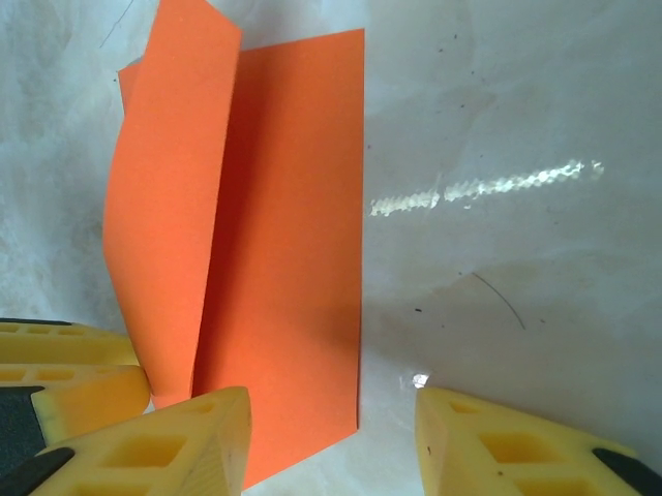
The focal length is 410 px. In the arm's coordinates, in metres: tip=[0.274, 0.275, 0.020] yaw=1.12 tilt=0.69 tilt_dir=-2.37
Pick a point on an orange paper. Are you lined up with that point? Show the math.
Orange paper: pixel (281, 317)
Where the gripper would land, going straight down: (362, 383)
Error right in the image ≈ -0.025 m
Error up in the image ≈ 0.012 m
Image right, in the arm's axes = (cos(yaw), sin(yaw)) = (cos(1.12), sin(1.12)) = (0.436, 0.900)
Image up, in the arm's axes = (-sin(yaw), cos(yaw)) = (-0.900, 0.436)
Move = error right × image right + error up × image up = -0.025 × (0.436, 0.900) + 0.012 × (-0.900, 0.436) = (-0.022, -0.017) m
Goal = tip + move = (0.274, 0.275) + (-0.022, -0.017) = (0.252, 0.258) m
Length of the move = √((-0.022)² + (-0.017)²) = 0.028 m
Lined up (within 0.02 m)? 0.028 ≥ 0.02, so no
